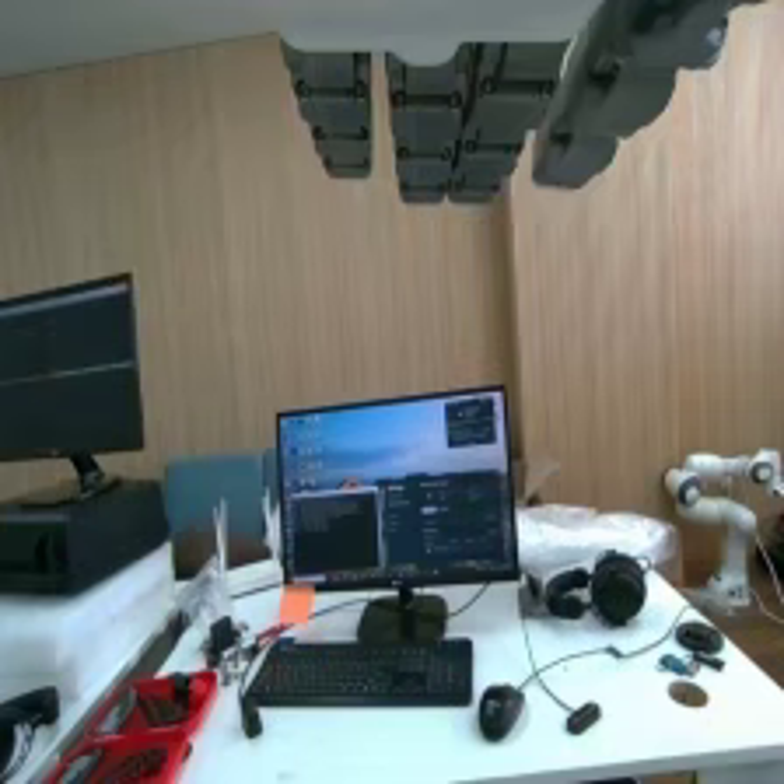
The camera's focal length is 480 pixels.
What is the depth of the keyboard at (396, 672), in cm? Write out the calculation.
Actual span ≈ 42.7 cm
Edge pixels: (260, 672), (470, 672)
Apparent span = 470 - 260 = 210 px
Distance from the camera = focal length * actual span / apparent span = 480 * 42.7 / 210 = 97.6 cm
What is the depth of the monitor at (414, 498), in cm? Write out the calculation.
Actual span ≈ 53.1 cm
Edge pixels: (283, 509), (513, 490)
Apparent span = sqrt((513 - 283)^2 + (509 - 490)^2) = 231 px
Distance from the camera = focal length * actual span / apparent span = 480 * 53.1 / 231 = 110.3 cm
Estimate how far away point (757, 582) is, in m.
2.65
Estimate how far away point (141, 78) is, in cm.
274.6
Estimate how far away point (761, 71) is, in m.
2.46
